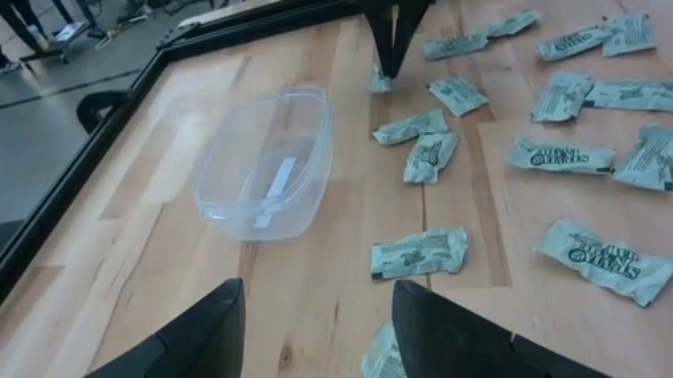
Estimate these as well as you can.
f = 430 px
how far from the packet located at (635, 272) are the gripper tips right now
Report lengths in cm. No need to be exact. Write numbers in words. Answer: Twenty centimetres
